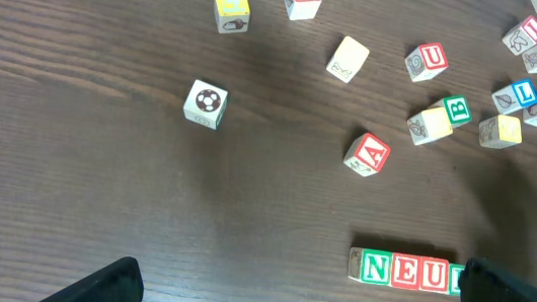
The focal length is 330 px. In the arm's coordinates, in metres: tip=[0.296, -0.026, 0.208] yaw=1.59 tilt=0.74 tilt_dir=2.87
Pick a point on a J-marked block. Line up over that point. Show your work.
J-marked block: pixel (367, 155)
Spot straight below the gripper: (236, 252)
Gap right in the picture ≈ 0.116 m
Gap up in the picture ≈ 0.091 m
Picture right, in the arm's axes = (cos(yaw), sin(yaw)) = (cos(1.59), sin(1.59)) = (-0.019, 1.000)
Picture up, in the arm's axes = (-sin(yaw), cos(yaw)) = (-1.000, -0.019)
Move = gap right × picture right + gap up × picture up = 0.116 × (-0.019, 1.000) + 0.091 × (-1.000, -0.019) = (-0.093, 0.114) m
Goal = tip + move = (0.296, -0.026) + (-0.093, 0.114) = (0.203, 0.088) m
Length of the move = √((-0.093)² + 0.114²) = 0.147 m
Lined up before the move (within 0.02 m)? 0.147 ≥ 0.02, so no
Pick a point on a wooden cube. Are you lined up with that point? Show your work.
Wooden cube: pixel (428, 62)
Spot straight below the gripper: (236, 252)
Gap right in the picture ≈ 0.192 m
Gap up in the picture ≈ 0.199 m
Picture right, in the arm's axes = (cos(yaw), sin(yaw)) = (cos(1.59), sin(1.59)) = (-0.019, 1.000)
Picture up, in the arm's axes = (-sin(yaw), cos(yaw)) = (-1.000, -0.019)
Move = gap right × picture right + gap up × picture up = 0.192 × (-0.019, 1.000) + 0.199 × (-1.000, -0.019) = (-0.203, 0.188) m
Goal = tip + move = (0.296, -0.026) + (-0.203, 0.188) = (0.093, 0.162) m
Length of the move = √((-0.203)² + 0.188²) = 0.277 m
Lined up (within 0.02 m)? 0.277 ≥ 0.02, so no
